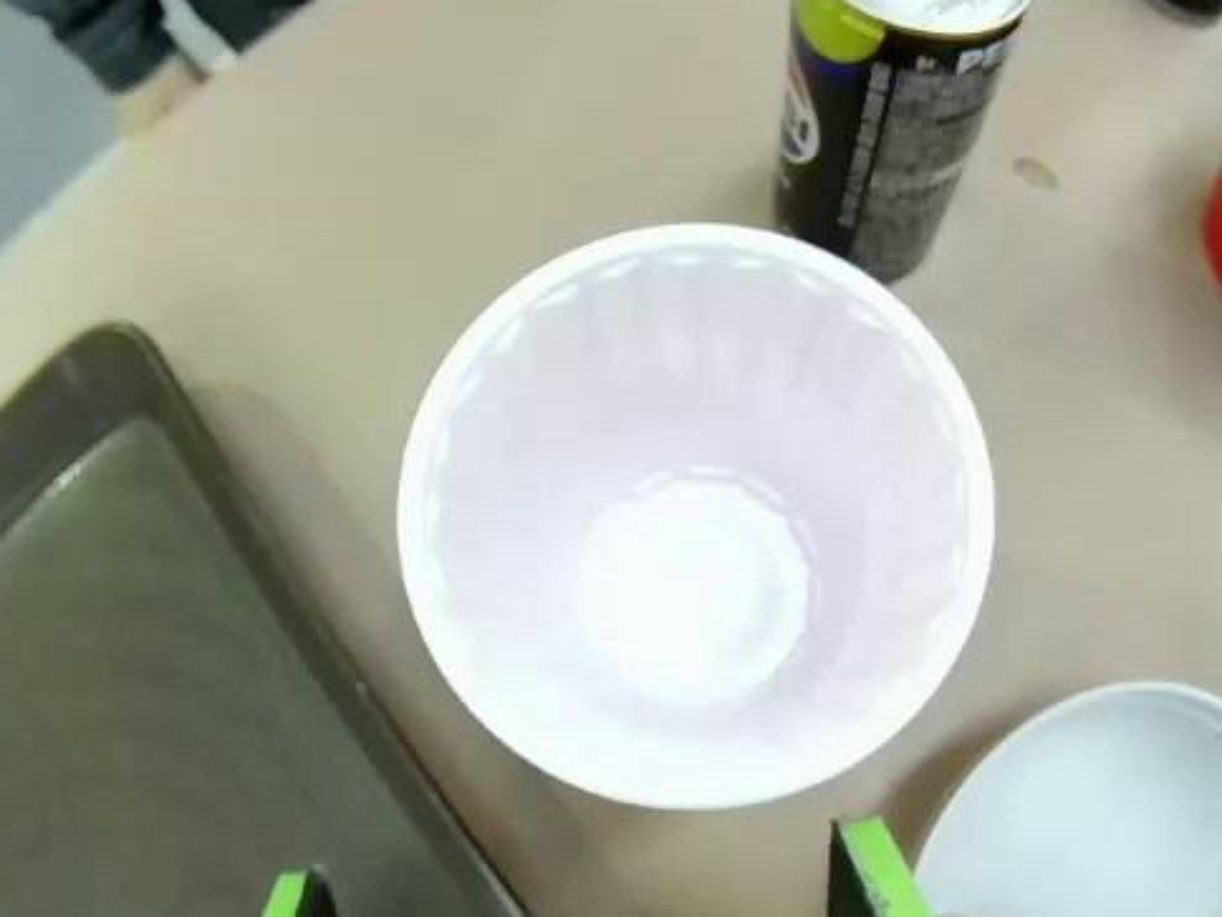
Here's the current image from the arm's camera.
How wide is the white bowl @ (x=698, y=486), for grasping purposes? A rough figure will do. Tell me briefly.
Side to side, the width of the white bowl @ (x=698, y=486) is about 10 cm.
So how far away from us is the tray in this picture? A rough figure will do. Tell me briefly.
The camera sees the tray at a depth of 26 cm.
